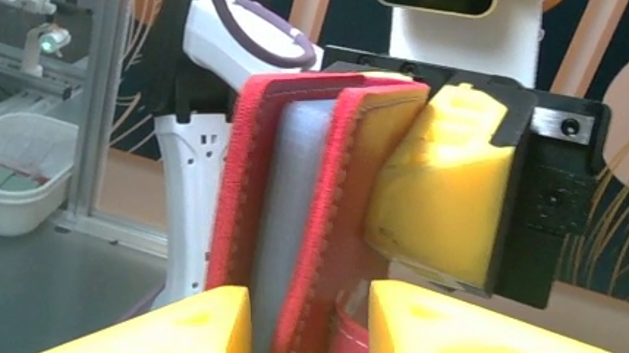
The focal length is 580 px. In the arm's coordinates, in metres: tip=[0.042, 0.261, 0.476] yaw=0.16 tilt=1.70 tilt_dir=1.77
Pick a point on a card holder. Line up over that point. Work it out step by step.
Card holder: at (295, 211)
Going straight down, the gripper lands at: (310, 313)
Gap right in the picture ≈ -0.007 m
Gap up in the picture ≈ 0.006 m
Picture right, in the arm's axes = (cos(yaw), sin(yaw)) = (cos(0.16), sin(0.16)) = (0.987, 0.159)
Picture up, in the arm's axes = (-sin(yaw), cos(yaw)) = (-0.159, 0.987)
Move = gap right · picture right + gap up · picture up = -0.007 · (0.987, 0.159) + 0.006 · (-0.159, 0.987) = (-0.008, 0.005) m
Target = tip + move = (0.042, 0.261) + (-0.008, 0.005) = (0.034, 0.266) m
Distance to move = √((-0.008)² + 0.005²) = 0.009 m
Lined up to begin with (within 0.02 m)? 0.009 < 0.02, so yes
